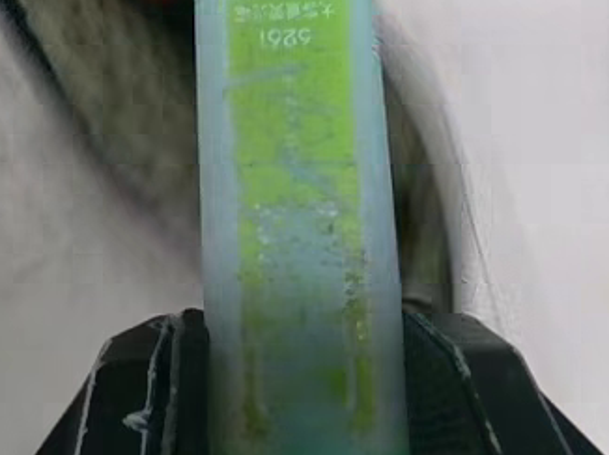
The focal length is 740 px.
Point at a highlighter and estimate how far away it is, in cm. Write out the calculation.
Pixel: (296, 198)
Endpoints: (206, 322), (400, 311)
Size in pixels = √((400 - 206)² + (322 - 311)²) = 194 px
Physical size ≈ 2.3 cm
Distance from the camera = focal length × physical size / size in pixels = 740 × 2.3 / 194 = 8.8 cm
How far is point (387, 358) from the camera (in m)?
0.086
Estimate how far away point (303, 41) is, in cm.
9.7
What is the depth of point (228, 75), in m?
0.097
